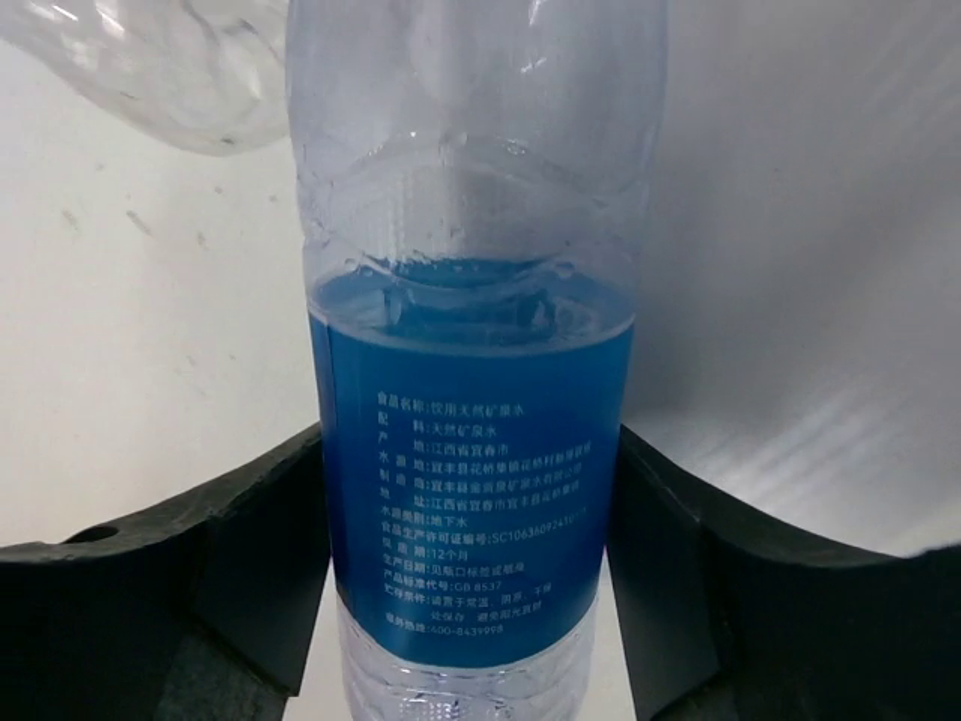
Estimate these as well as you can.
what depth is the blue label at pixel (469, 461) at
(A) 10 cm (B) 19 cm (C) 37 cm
A
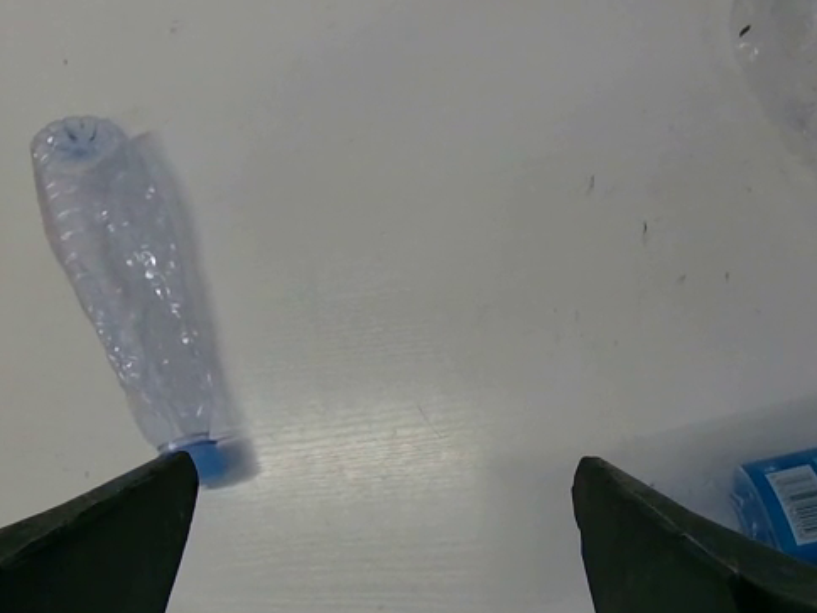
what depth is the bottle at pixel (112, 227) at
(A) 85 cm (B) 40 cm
B
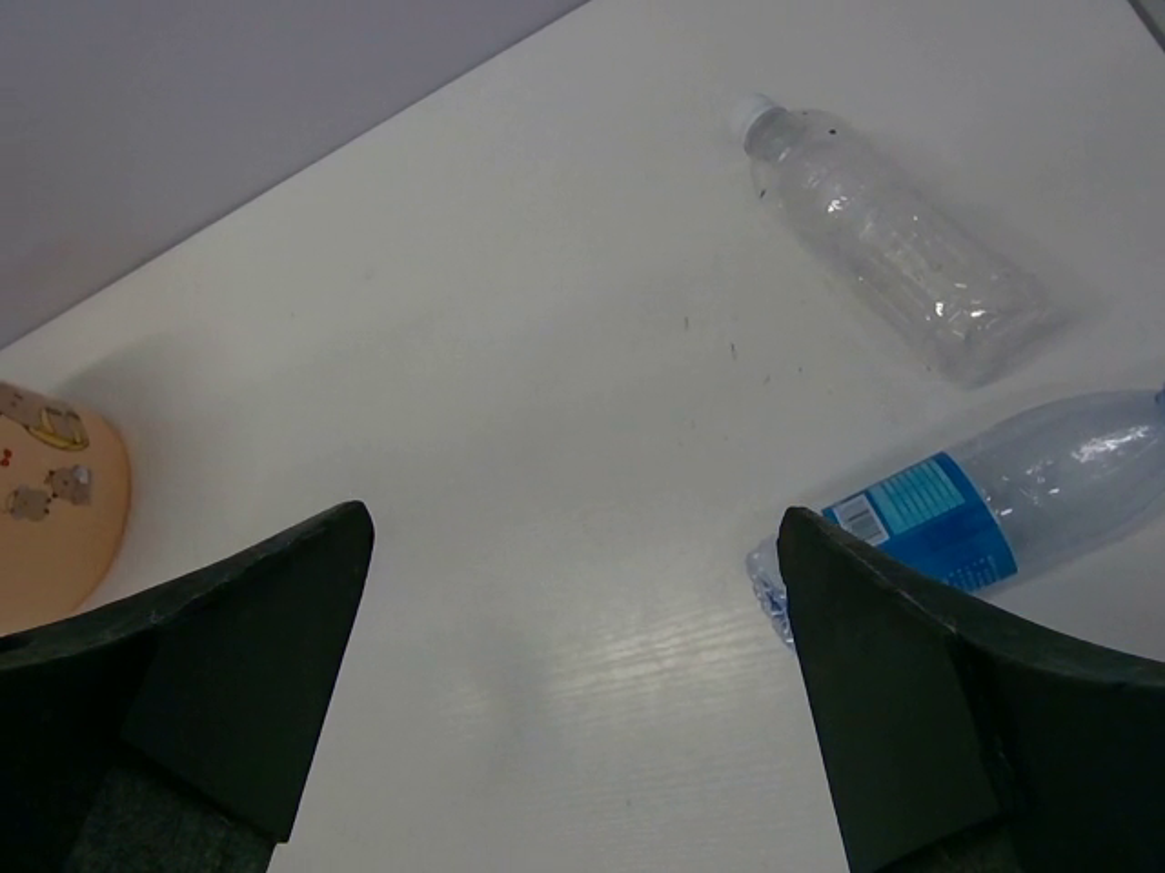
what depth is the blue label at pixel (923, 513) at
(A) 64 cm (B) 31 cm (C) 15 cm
B
